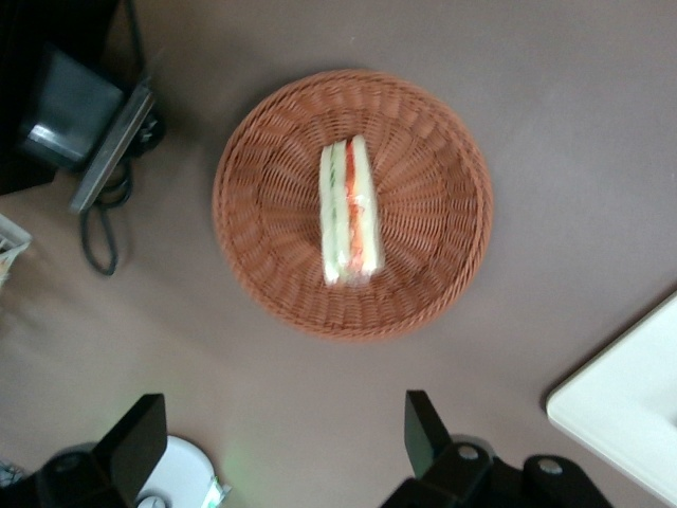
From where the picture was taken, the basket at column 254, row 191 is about 0.472 m away.
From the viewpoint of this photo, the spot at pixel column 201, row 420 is 0.626 m away.
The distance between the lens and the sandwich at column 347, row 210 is 0.394 m.
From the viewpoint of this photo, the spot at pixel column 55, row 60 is 0.378 m away.
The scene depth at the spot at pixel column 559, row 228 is 0.472 m.
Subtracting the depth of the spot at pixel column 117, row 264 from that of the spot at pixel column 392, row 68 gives -0.116 m.
